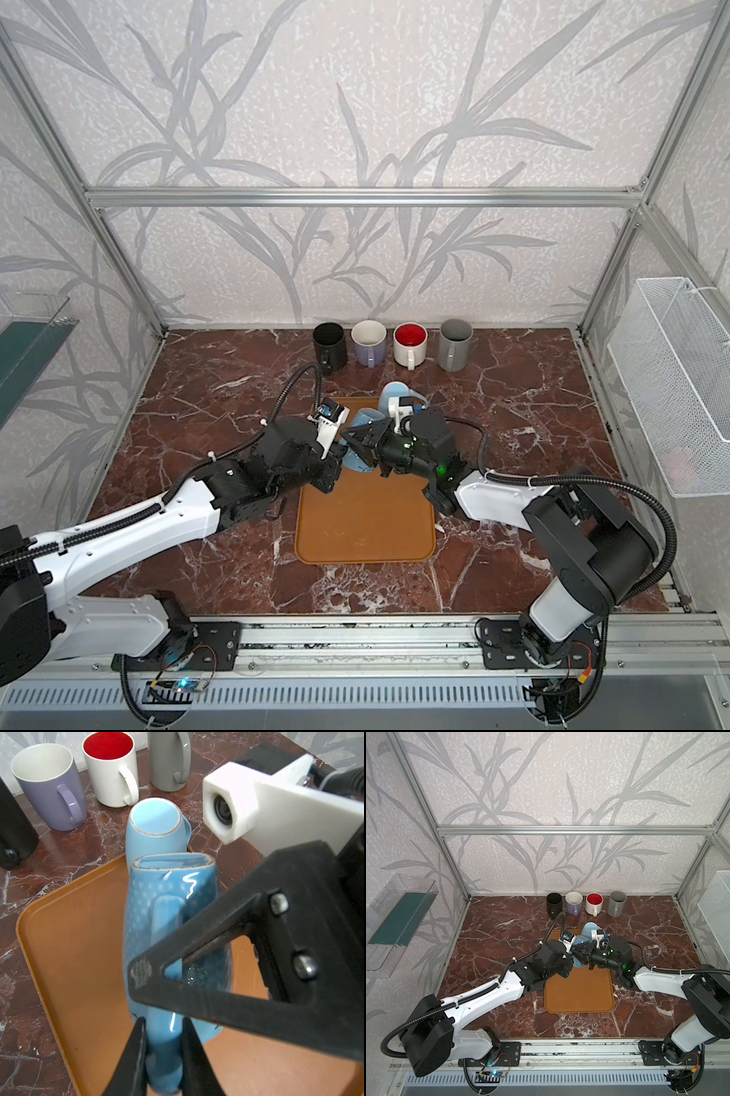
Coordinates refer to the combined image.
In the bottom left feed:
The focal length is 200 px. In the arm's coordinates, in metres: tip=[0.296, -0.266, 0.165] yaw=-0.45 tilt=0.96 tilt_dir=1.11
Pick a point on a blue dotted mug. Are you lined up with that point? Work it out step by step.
Blue dotted mug: pixel (172, 927)
Going straight down, the gripper lands at: (163, 1031)
Offset right in the picture ~ 0.003 m
Offset up in the picture ~ 0.036 m
Picture right, in the arm's axes = (cos(yaw), sin(yaw)) = (cos(-0.45), sin(-0.45)) = (0.900, -0.435)
Picture up, in the arm's axes = (-sin(yaw), cos(yaw)) = (0.435, 0.900)
Move = offset right * picture right + offset up * picture up = 0.003 * (0.900, -0.435) + 0.036 * (0.435, 0.900) = (0.018, 0.031) m
New position = tip + move = (0.296, -0.266) + (0.018, 0.031) = (0.314, -0.235) m
Distance to move = sqrt(0.018**2 + 0.031**2) = 0.036 m
Lined up (within 0.02 m)? 0.036 >= 0.02, so no
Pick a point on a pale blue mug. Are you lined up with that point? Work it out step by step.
Pale blue mug: pixel (154, 823)
Going straight down, the gripper lands at: (163, 1031)
Offset right in the picture ~ -0.008 m
Offset up in the picture ~ 0.185 m
Picture right, in the arm's axes = (cos(yaw), sin(yaw)) = (cos(-0.45), sin(-0.45)) = (0.900, -0.435)
Picture up, in the arm's axes = (-sin(yaw), cos(yaw)) = (0.435, 0.900)
Move = offset right * picture right + offset up * picture up = -0.008 * (0.900, -0.435) + 0.185 * (0.435, 0.900) = (0.073, 0.170) m
New position = tip + move = (0.296, -0.266) + (0.073, 0.170) = (0.369, -0.096) m
Distance to move = sqrt(0.073**2 + 0.170**2) = 0.185 m
Lined up (within 0.02 m)? 0.185 >= 0.02, so no
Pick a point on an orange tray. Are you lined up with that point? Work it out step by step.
Orange tray: pixel (70, 952)
Going straight down, the gripper lands at: (163, 1031)
Offset right in the picture ~ -0.117 m
Offset up in the picture ~ 0.084 m
Picture right, in the arm's axes = (cos(yaw), sin(yaw)) = (cos(-0.45), sin(-0.45)) = (0.900, -0.435)
Picture up, in the arm's axes = (-sin(yaw), cos(yaw)) = (0.435, 0.900)
Move = offset right * picture right + offset up * picture up = -0.117 * (0.900, -0.435) + 0.084 * (0.435, 0.900) = (-0.069, 0.126) m
New position = tip + move = (0.296, -0.266) + (-0.069, 0.126) = (0.227, -0.140) m
Distance to move = sqrt((-0.069)**2 + 0.126**2) = 0.144 m
Lined up (within 0.02 m)? 0.144 >= 0.02, so no
